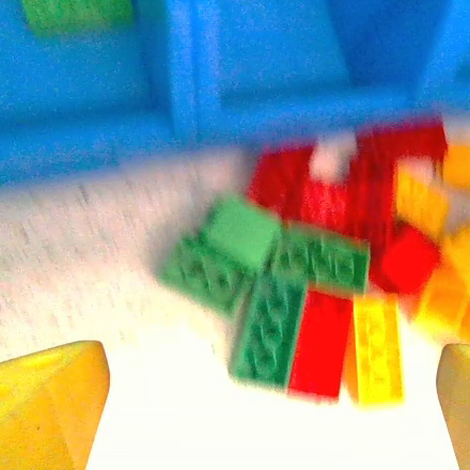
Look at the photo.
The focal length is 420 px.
20 cm forward along the gripper axis — would that still leave it short of the sorted green brick at (x=264, y=347)?
1) No
2) Yes
1
teleop check: sideways distance from claw to the sorted green brick at (x=264, y=347), in cm?
Left: 0.4 cm
